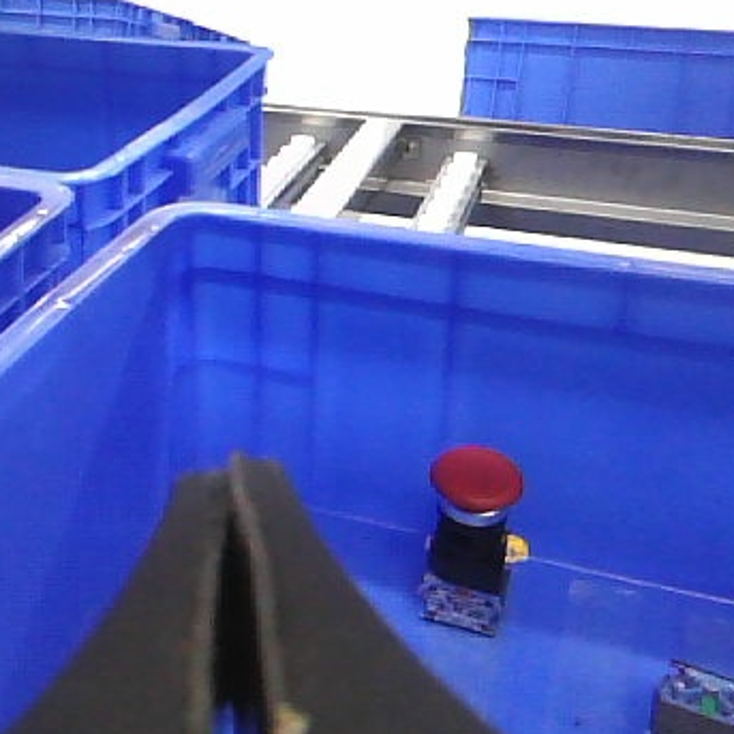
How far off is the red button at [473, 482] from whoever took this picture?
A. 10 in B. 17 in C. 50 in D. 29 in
B. 17 in
